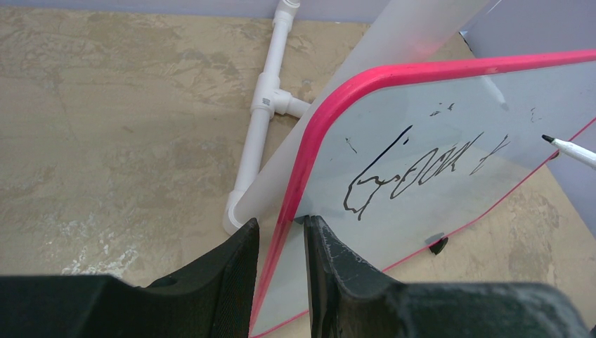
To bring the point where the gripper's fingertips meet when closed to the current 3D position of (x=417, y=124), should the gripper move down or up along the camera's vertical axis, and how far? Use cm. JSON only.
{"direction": "up", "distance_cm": 4.5}

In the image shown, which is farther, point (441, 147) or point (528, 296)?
point (441, 147)

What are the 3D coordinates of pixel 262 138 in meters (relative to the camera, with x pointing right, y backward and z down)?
(-0.054, -0.406, -0.045)

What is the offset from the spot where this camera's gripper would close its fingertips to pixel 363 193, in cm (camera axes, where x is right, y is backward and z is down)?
(4.0, -1.2, -1.3)

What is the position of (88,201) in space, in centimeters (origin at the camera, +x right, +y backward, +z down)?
(-22.2, -31.0, 3.1)

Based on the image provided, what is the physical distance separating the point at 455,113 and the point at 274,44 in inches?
15.37

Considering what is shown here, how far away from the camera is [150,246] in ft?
1.032

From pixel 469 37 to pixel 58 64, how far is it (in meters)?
0.942

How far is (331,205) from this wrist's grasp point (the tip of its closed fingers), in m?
0.024

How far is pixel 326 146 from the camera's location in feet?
0.371

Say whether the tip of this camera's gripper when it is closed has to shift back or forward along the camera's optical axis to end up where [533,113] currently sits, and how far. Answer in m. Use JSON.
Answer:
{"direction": "forward", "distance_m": 0.059}

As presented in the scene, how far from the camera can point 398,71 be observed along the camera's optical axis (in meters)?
0.102

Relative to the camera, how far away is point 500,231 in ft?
1.768

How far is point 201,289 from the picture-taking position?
63 millimetres

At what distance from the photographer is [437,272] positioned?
445mm

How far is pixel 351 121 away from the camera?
0.109m

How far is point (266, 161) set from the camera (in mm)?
412

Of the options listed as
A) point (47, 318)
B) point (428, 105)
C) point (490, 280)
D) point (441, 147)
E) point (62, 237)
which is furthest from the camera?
point (490, 280)

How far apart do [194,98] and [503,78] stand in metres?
0.363

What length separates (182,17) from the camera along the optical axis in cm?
45.8

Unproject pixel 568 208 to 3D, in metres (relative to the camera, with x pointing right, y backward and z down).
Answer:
(0.588, -0.659, 0.080)

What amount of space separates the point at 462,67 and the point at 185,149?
0.330 m

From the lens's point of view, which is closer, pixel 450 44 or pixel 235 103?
pixel 235 103

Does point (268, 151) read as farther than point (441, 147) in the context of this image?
Yes

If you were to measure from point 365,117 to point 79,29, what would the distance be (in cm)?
44.7

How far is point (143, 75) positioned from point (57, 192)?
17.7 cm

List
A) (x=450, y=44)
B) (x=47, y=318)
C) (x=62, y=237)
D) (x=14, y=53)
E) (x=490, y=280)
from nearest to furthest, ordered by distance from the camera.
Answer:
(x=47, y=318) < (x=62, y=237) < (x=14, y=53) < (x=490, y=280) < (x=450, y=44)
